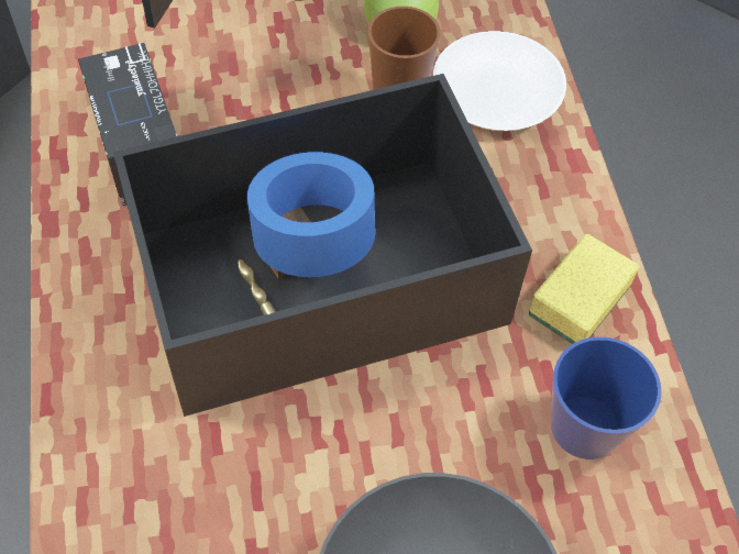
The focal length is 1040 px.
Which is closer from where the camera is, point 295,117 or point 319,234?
point 319,234

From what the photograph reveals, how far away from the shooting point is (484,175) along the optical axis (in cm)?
87.8

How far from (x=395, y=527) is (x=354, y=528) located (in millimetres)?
37

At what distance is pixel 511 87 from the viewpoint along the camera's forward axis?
1.082 metres

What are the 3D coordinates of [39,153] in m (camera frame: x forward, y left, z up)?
(1.024, 0.330, 0.123)

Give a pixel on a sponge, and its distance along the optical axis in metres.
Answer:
[583, 289], 0.915 metres

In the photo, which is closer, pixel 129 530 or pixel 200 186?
pixel 129 530

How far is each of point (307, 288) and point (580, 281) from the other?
24.3cm

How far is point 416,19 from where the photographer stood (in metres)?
0.993

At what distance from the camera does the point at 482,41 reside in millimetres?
1093

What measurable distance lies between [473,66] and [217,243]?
338 millimetres

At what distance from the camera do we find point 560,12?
6.852 ft

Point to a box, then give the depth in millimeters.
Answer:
[125, 102], 964 millimeters

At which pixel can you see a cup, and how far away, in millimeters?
(602, 396), 887 millimeters

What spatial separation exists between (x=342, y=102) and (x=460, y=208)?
0.495 feet

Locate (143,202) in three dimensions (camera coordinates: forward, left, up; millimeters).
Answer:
(933, 205, 67)

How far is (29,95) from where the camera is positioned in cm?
193.7

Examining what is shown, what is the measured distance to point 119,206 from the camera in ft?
3.256

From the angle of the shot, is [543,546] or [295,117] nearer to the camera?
[543,546]

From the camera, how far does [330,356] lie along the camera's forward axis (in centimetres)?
87.3
